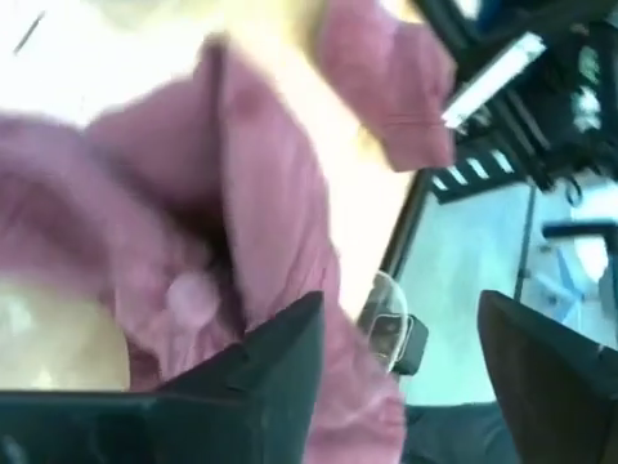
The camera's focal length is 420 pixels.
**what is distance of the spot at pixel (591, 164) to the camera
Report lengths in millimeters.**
The estimated depth of the spot at pixel (591, 164) from the camera is 629 mm.

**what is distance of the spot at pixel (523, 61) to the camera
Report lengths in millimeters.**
The estimated depth of the spot at pixel (523, 61) from the camera is 497 mm.

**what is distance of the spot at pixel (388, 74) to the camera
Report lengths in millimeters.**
The estimated depth of the spot at pixel (388, 74) from the camera is 408 mm.

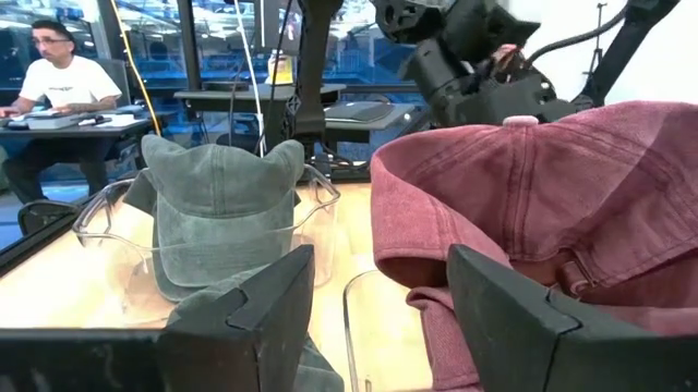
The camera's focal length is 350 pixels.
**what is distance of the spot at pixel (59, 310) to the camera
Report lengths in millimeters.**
The estimated depth of the spot at pixel (59, 310) from the camera is 375 mm.

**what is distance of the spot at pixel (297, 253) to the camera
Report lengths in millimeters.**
The estimated depth of the spot at pixel (297, 253) from the camera is 95 mm.

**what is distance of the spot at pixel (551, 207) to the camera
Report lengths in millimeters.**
The estimated depth of the spot at pixel (551, 207) from the camera is 222 mm.

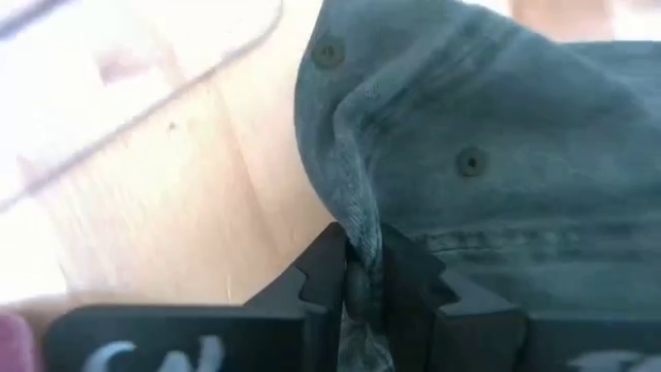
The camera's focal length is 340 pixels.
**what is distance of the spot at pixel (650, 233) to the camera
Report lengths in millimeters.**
The estimated depth of the spot at pixel (650, 233) from the camera is 137 mm.

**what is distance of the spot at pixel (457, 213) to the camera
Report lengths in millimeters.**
The estimated depth of the spot at pixel (457, 213) from the camera is 138 mm.

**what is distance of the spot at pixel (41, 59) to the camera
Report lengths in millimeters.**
The estimated depth of the spot at pixel (41, 59) from the camera is 155 mm.

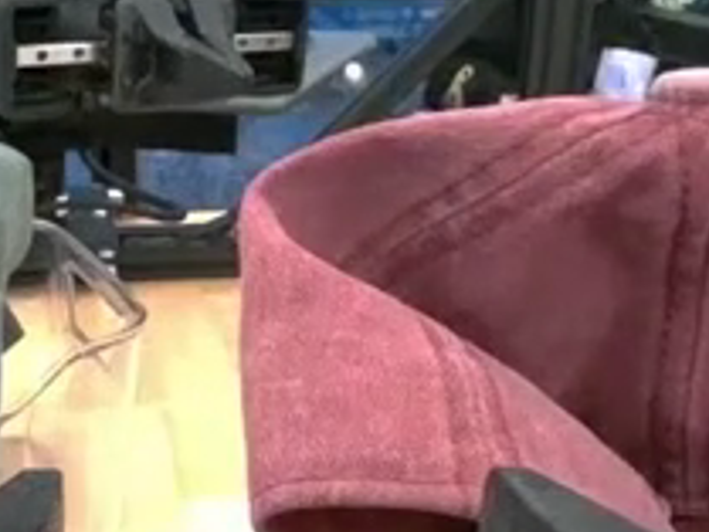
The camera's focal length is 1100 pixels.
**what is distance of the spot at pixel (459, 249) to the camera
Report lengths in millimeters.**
The estimated depth of the spot at pixel (459, 249) from the camera is 214 mm.

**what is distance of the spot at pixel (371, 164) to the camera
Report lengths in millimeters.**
The estimated depth of the spot at pixel (371, 164) from the camera is 209 mm.

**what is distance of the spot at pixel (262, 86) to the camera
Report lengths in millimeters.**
The estimated depth of the spot at pixel (262, 86) from the camera is 586 mm.

